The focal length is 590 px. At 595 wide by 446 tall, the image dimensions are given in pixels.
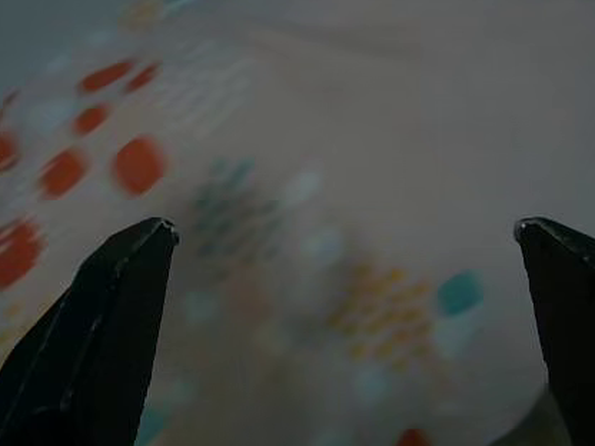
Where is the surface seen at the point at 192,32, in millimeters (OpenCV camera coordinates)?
(-67, -121, 363)

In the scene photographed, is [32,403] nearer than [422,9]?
Yes

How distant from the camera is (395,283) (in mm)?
316

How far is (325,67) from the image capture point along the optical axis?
1.104 feet

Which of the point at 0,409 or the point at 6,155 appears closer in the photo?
the point at 0,409

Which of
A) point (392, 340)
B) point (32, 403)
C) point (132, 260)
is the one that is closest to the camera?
point (32, 403)

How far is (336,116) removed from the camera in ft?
1.081

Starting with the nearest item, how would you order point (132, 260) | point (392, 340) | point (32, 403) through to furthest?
point (32, 403)
point (132, 260)
point (392, 340)

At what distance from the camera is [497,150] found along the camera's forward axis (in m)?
0.321

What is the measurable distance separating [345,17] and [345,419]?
229 mm

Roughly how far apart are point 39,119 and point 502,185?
27.7cm

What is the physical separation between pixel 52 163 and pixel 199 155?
87mm

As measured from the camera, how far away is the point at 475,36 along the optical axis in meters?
0.335

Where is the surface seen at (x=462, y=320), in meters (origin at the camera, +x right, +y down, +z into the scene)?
(0.088, 0.052, 0.316)

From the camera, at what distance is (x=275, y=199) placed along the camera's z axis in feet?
1.065

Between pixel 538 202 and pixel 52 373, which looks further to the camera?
pixel 538 202

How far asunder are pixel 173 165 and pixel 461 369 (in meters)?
0.193

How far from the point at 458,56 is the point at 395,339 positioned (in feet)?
0.541

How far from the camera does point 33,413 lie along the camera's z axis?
0.068 meters

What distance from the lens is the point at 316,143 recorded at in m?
0.328

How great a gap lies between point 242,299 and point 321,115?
11.2cm

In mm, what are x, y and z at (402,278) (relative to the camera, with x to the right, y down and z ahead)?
(56, 29, 316)

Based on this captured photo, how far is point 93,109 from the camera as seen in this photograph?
352 millimetres
